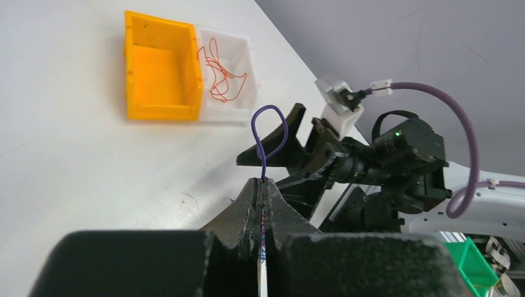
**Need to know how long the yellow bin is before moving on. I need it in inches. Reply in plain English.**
7.1 inches or so.

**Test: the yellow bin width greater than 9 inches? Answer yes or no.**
no

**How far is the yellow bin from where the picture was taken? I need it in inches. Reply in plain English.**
Looks like 20.9 inches.

